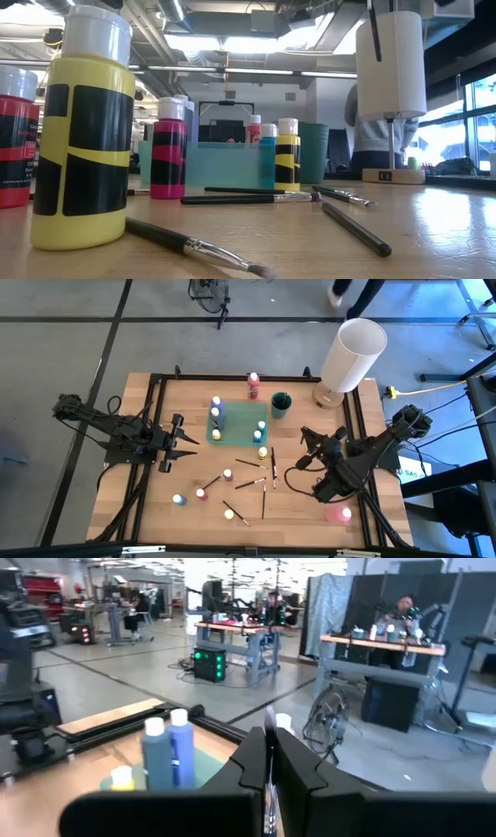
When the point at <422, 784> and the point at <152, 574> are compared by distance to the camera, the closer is the point at <422, 784>.
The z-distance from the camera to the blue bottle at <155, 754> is 42 cm.
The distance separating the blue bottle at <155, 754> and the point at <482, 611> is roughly 424 cm.
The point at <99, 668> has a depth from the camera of 410 cm.
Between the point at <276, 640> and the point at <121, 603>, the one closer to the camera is the point at <276, 640>.
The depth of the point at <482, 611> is 310 cm.
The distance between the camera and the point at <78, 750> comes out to 59 cm.
